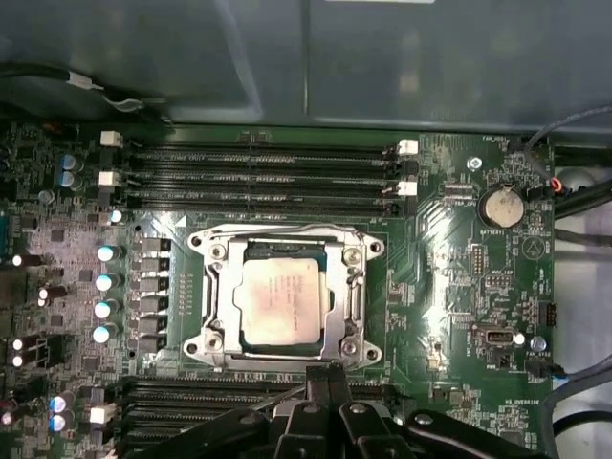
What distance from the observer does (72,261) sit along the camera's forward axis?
7.83 inches

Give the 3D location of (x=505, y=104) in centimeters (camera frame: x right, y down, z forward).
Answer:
(9.1, -5.8, 17.0)

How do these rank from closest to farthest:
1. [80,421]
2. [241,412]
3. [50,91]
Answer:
[241,412] < [50,91] < [80,421]

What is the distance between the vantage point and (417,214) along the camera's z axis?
0.659 ft

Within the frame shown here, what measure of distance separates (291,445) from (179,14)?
12.3 cm

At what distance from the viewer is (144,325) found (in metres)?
0.191

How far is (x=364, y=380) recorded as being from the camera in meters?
0.197

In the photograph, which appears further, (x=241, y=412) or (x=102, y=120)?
(x=102, y=120)

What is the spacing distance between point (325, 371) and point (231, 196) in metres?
0.102

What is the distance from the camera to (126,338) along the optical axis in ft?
0.649

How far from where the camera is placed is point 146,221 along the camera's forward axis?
0.657 feet

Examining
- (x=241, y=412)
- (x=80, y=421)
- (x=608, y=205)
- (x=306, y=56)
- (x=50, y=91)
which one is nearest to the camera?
(x=241, y=412)

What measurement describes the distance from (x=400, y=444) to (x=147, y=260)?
5.91 inches

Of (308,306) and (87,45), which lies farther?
(308,306)

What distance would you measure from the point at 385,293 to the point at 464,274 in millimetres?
43

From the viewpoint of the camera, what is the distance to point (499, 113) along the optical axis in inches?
7.13

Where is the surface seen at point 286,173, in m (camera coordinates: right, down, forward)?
(-0.009, -0.031, 0.199)

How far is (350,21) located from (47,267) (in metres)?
0.191

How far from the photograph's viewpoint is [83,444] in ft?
0.643

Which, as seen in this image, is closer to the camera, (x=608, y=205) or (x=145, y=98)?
(x=145, y=98)

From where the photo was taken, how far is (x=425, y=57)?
0.131m

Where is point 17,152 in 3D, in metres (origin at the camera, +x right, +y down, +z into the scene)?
(-0.154, -0.043, 0.201)

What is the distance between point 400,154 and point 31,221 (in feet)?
0.641
